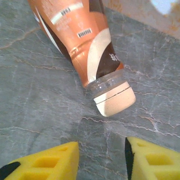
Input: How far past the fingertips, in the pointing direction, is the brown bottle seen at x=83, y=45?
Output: 3.7 cm
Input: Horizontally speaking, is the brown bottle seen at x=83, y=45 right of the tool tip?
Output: No
